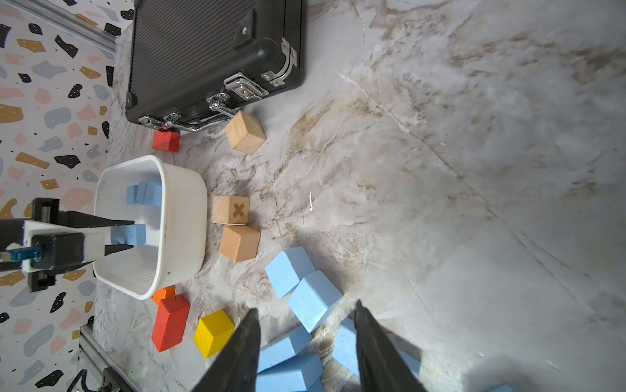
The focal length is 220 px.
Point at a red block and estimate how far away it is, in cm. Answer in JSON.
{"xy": [172, 313], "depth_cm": 29.8}
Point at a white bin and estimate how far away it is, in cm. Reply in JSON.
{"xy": [140, 270], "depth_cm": 35.4}
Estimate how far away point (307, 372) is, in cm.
18.6
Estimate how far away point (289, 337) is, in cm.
19.2
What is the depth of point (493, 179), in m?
0.145
